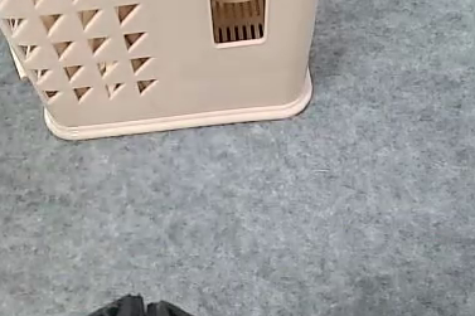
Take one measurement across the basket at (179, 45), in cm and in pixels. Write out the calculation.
Actual size ≈ 13.5 cm
Edges: (1, 29), (313, 29)
Apparent size = 313 - 1 = 312 px
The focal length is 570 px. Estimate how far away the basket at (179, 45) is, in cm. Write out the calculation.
Distance = focal length × actual size / apparent size = 570 × 13.5 / 312 = 24.7 cm
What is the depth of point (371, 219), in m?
0.267
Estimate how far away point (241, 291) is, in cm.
25.9
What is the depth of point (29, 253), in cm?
27.9
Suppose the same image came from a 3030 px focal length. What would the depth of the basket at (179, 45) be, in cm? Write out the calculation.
Distance = focal length × actual size / apparent size = 3030 × 13.5 / 312 = 131.1 cm
